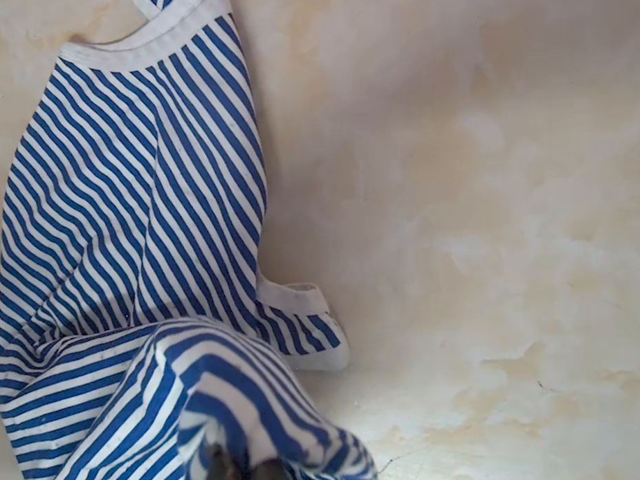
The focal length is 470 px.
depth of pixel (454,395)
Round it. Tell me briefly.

The estimated depth of pixel (454,395) from the camera is 0.25 metres.

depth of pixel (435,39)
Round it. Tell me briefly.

The estimated depth of pixel (435,39) from the camera is 0.25 metres.

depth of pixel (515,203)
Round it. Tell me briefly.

The estimated depth of pixel (515,203) from the camera is 0.24 metres.

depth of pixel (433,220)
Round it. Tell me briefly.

The estimated depth of pixel (433,220) from the camera is 0.25 metres.

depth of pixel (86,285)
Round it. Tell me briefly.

The estimated depth of pixel (86,285) from the camera is 0.30 metres.

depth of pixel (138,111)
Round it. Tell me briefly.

The estimated depth of pixel (138,111) from the camera is 0.29 metres.

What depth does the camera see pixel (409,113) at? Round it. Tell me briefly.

Relative to the camera, pixel (409,113) sits at a depth of 0.25 metres.

